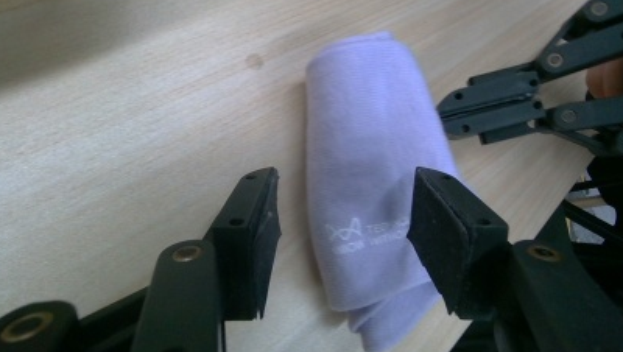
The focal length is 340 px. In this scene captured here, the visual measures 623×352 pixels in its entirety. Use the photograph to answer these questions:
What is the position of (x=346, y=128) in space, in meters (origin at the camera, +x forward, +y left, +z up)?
(0.110, -0.011, 0.015)

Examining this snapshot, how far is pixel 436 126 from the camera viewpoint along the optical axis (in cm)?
11.7

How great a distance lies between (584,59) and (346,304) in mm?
123

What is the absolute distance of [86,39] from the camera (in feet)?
0.326

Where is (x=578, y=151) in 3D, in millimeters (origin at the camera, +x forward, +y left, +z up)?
(220, -176, 16)

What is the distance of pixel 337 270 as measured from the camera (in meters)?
0.110

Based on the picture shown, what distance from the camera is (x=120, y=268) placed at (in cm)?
10.0

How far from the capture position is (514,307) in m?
0.064

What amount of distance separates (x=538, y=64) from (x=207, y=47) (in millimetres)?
123

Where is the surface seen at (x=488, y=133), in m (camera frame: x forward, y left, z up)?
(0.137, -0.072, 0.018)

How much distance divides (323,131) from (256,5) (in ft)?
0.185

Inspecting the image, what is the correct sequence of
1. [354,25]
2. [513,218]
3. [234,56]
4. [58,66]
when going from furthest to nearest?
[513,218]
[354,25]
[234,56]
[58,66]

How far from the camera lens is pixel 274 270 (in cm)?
12.1

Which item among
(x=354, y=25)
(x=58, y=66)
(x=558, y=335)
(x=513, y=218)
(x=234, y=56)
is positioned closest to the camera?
(x=558, y=335)

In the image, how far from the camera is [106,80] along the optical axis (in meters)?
0.101

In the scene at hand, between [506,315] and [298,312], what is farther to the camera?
[298,312]

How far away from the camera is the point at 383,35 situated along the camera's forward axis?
11.4 centimetres

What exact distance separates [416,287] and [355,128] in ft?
0.189

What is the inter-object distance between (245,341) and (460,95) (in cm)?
12.3

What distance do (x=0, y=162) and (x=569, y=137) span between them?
188 mm

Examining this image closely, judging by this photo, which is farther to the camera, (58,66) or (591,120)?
(591,120)

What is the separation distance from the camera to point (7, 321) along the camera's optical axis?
51 mm

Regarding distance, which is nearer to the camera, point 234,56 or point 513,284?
point 513,284
